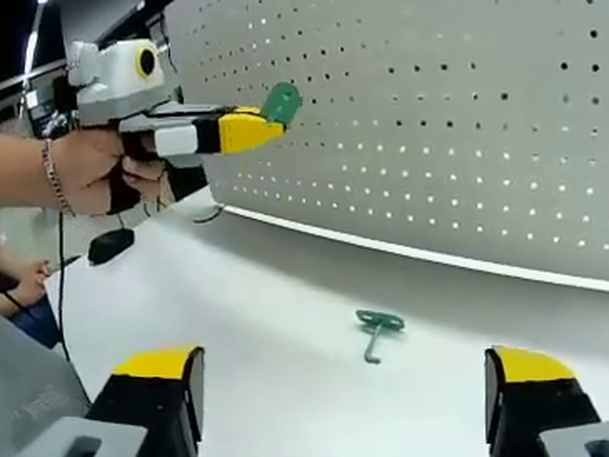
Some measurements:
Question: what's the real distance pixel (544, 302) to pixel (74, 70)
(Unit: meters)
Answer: 0.460 m.

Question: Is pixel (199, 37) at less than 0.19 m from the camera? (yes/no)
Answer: No.

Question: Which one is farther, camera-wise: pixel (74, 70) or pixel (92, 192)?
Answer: Pixel (92, 192).

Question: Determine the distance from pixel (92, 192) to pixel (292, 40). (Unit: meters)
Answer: 0.258 m.

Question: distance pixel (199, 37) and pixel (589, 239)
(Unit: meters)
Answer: 0.547 m.

